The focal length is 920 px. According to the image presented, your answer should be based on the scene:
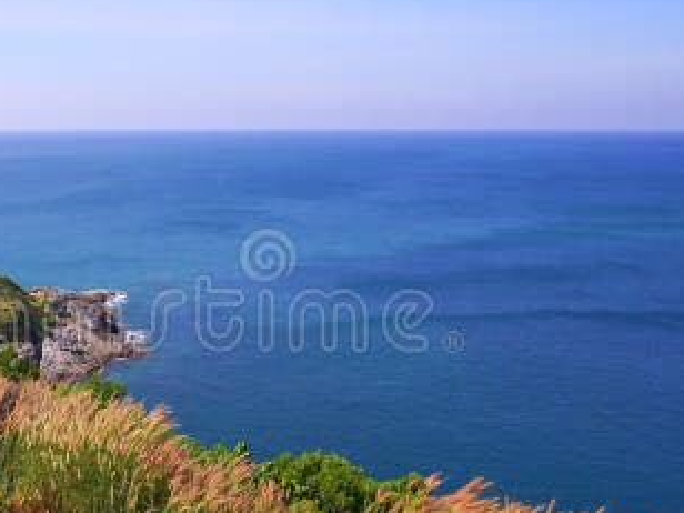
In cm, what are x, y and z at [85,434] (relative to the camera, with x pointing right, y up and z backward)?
(-221, -154, -767)

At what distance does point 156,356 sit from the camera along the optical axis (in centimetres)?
7498

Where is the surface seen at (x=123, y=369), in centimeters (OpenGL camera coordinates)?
(-1704, -886, -7007)

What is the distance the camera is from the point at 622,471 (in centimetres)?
5841

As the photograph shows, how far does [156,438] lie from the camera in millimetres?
7867

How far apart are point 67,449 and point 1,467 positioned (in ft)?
2.67

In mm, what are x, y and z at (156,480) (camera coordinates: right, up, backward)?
(-1521, -1851, -7403)

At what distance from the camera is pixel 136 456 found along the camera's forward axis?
293 inches

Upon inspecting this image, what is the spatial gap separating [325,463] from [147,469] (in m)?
12.3

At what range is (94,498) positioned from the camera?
726cm

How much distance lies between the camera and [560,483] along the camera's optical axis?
55.7m

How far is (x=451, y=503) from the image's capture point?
5455 millimetres

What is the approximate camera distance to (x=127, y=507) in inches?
276

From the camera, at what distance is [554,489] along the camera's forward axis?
54301 millimetres
